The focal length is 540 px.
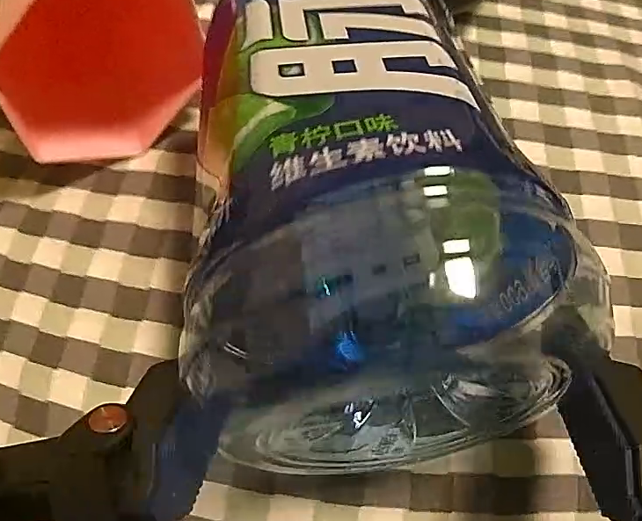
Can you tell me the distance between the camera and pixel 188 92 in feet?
0.528

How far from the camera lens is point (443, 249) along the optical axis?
0.066 metres

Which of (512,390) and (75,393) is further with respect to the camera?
(75,393)

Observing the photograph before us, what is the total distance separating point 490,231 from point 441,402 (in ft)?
0.093

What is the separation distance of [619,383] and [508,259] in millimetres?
37

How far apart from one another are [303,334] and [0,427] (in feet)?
0.354

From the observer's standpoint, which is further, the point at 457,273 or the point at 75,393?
the point at 75,393

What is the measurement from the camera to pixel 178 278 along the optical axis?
143 millimetres

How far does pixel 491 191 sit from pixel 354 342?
27 millimetres

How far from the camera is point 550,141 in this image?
0.161 m

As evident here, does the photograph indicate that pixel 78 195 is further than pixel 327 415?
Yes

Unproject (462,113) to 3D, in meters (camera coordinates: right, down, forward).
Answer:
(0.021, -0.022, 0.076)

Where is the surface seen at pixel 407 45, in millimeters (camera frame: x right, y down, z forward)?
(14, -36, 84)

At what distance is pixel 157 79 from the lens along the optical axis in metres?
0.152

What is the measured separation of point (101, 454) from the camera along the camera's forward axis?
0.074 metres

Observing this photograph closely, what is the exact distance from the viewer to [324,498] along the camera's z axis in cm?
11.6

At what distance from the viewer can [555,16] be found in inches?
7.55

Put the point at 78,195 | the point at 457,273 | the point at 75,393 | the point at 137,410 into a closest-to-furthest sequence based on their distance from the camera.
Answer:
1. the point at 457,273
2. the point at 137,410
3. the point at 75,393
4. the point at 78,195

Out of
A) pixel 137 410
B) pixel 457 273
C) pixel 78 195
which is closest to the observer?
pixel 457 273

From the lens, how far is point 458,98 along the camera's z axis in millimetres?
78

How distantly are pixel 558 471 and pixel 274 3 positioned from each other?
0.397ft

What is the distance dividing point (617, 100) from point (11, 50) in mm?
197

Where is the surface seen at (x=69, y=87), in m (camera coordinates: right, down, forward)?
(-0.073, -0.046, 0.136)
